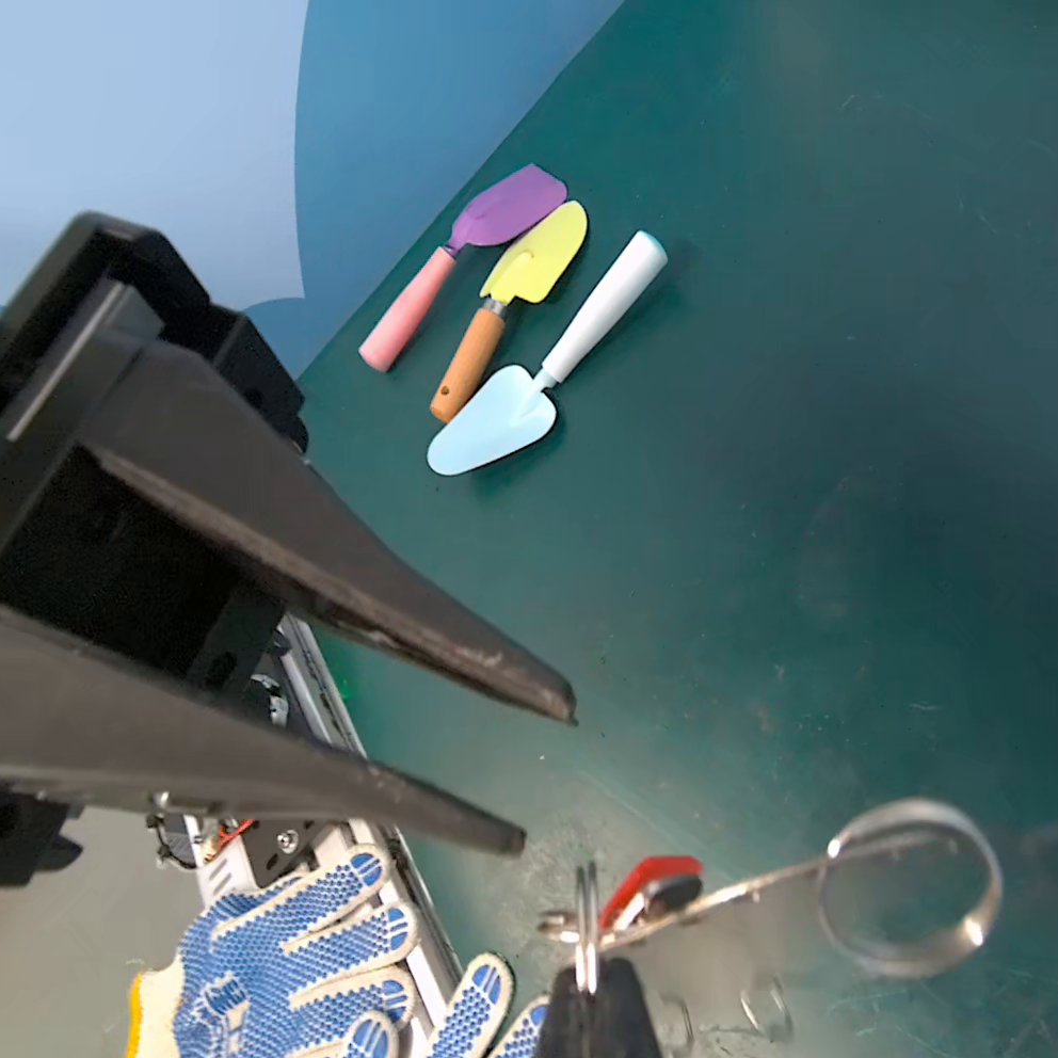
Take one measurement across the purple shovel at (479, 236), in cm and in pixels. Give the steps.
True size ≈ 20.0 cm
Endpoints: (359, 351), (547, 173)
Size in pixels = √((547 − 359)² + (351 − 173)²) = 259 px
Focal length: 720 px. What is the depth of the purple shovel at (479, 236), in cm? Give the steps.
Depth = focal length × true size / size in pixels = 720 × 20.0 / 259 = 55.6 cm
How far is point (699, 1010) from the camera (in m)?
0.317
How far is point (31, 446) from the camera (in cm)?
10.7
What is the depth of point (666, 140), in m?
0.531
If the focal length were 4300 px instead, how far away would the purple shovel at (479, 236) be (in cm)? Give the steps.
Depth = focal length × true size / size in pixels = 4300 × 20.0 / 259 = 332.0 cm
